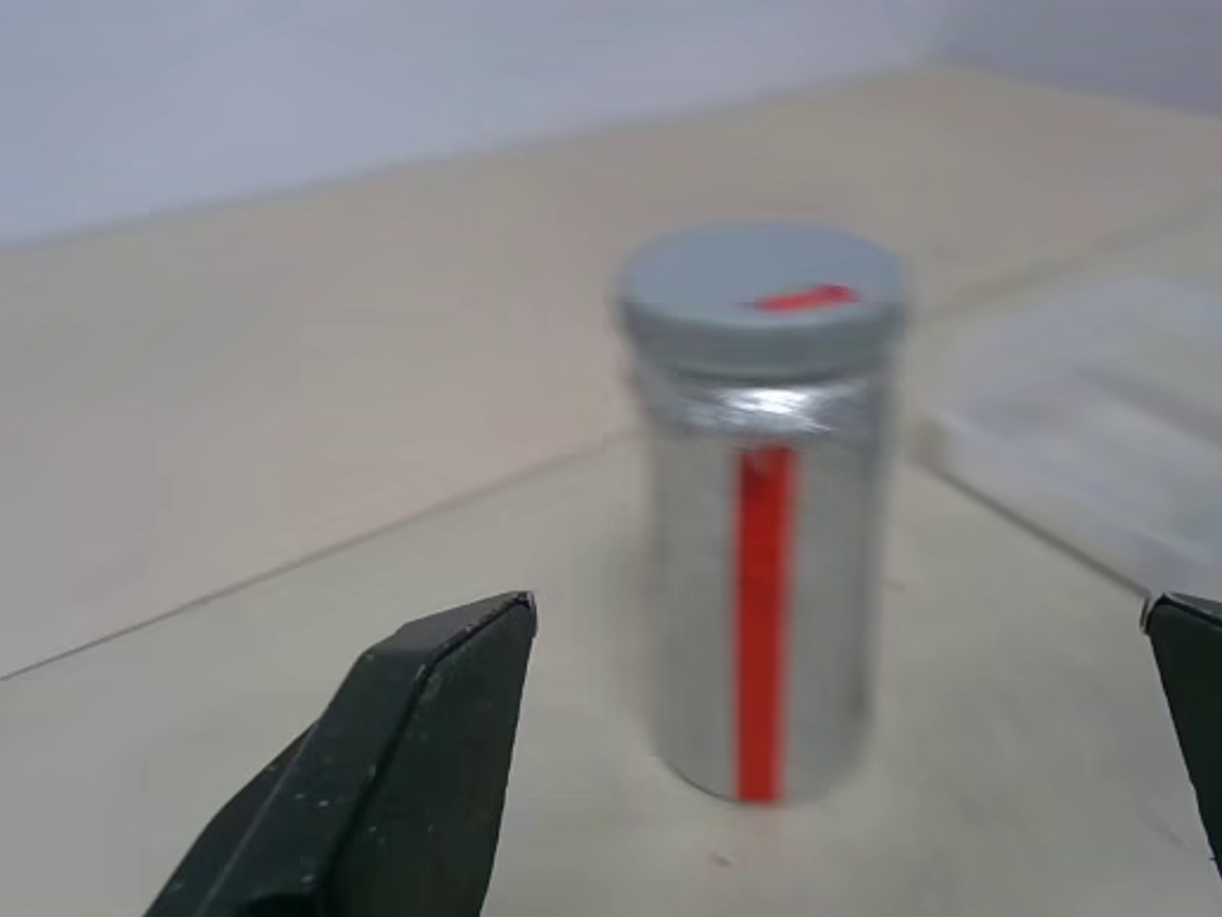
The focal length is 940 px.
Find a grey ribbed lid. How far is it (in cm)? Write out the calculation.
Position in the image: (762, 296)
Edge pixels: (618, 300), (904, 300)
Size in the image = 904 - 618 = 286 px
Actual size ≈ 4.5 cm
Distance = focal length * actual size / size in the image = 940 * 4.5 / 286 = 14.8 cm
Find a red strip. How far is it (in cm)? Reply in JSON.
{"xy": [767, 471], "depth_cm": 15.0}
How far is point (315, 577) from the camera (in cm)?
25.7
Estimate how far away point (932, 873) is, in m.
0.182
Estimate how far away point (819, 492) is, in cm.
15.5
